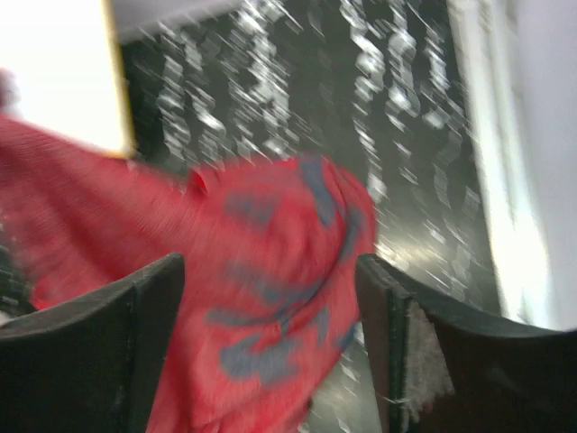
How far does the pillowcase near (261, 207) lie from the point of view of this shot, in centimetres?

35.3 cm

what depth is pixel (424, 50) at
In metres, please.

0.415 m

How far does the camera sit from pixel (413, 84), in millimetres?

412 mm

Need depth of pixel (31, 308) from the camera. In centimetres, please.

51.6 cm

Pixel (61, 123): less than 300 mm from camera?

no

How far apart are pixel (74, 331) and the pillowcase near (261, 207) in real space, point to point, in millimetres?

287 mm

